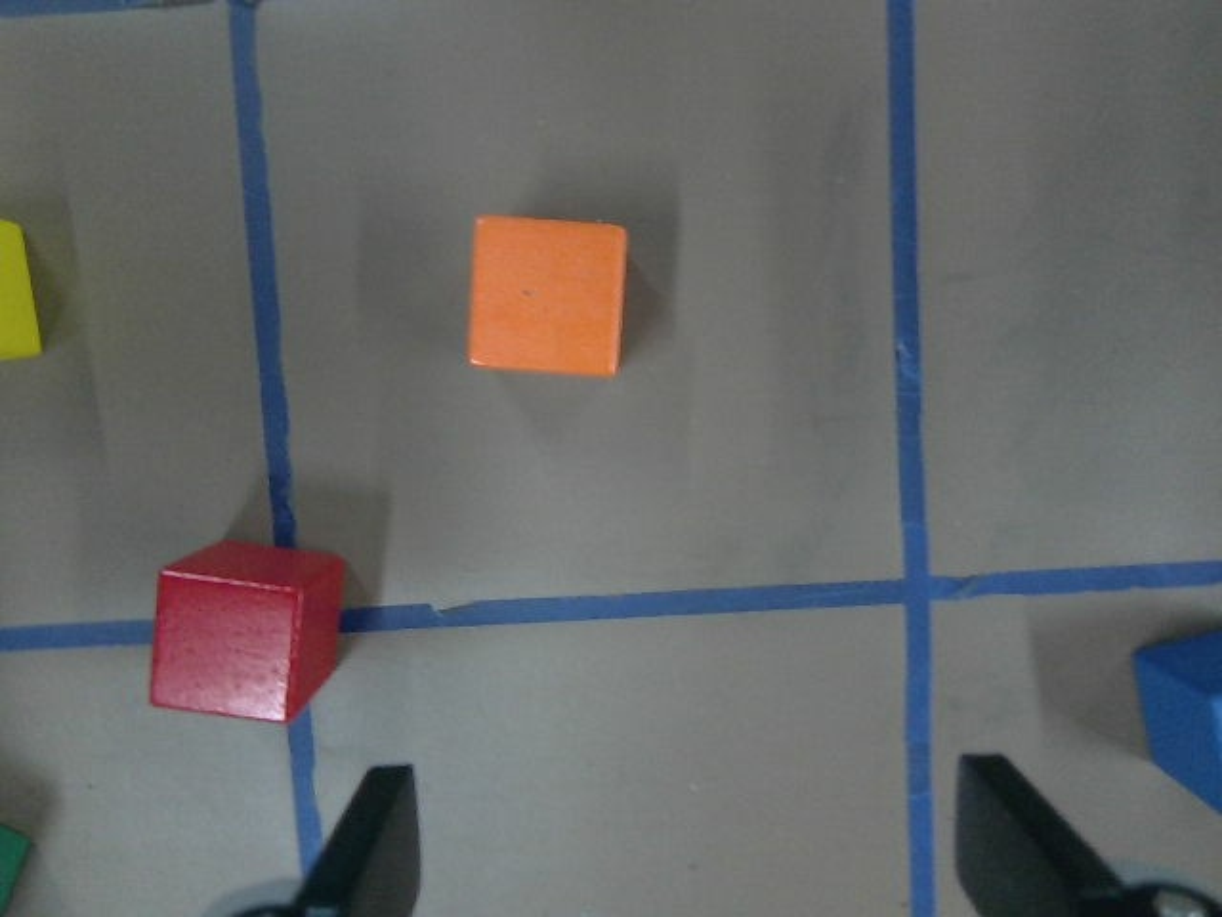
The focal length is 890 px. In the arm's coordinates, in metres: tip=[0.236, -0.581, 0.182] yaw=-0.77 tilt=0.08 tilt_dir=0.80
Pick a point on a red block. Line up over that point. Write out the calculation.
Red block: at (249, 612)
Going straight down, the gripper lands at: (647, 588)
Error right in the image ≈ -0.136 m
Error up in the image ≈ 0.005 m (as if seen from straight overhead; perspective puts the point's pixel below the landing spot)
Image right, in the arm's axes = (cos(yaw), sin(yaw)) = (cos(-0.77), sin(-0.77)) = (0.718, -0.696)
Image up, in the arm's axes = (-sin(yaw), cos(yaw)) = (0.696, 0.718)
Move = error right × image right + error up × image up = -0.136 × (0.718, -0.696) + 0.005 × (0.696, 0.718) = (-0.094, 0.098) m
Target = tip + move = (0.236, -0.581) + (-0.094, 0.098) = (0.142, -0.483) m
Distance to move = √((-0.094)² + 0.098²) = 0.136 m
Lined up before moving (within 0.02 m)? 0.136 ≥ 0.02, so no
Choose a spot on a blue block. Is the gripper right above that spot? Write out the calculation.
Blue block: at (1180, 669)
Going straight down, the gripper lands at: (647, 588)
Error right in the image ≈ 0.196 m
Error up in the image ≈ -0.031 m
Image right, in the arm's axes = (cos(yaw), sin(yaw)) = (cos(-0.77), sin(-0.77)) = (0.718, -0.696)
Image up, in the arm's axes = (-sin(yaw), cos(yaw)) = (0.696, 0.718)
Move = error right × image right + error up × image up = 0.196 × (0.718, -0.696) + (-0.031) × (0.696, 0.718) = (0.119, -0.159) m
Target = tip + move = (0.236, -0.581) + (0.119, -0.159) = (0.355, -0.740) m
Distance to move = √(0.119² + (-0.159)²) = 0.199 m
Lined up (within 0.02 m)? 0.199 ≥ 0.02, so no
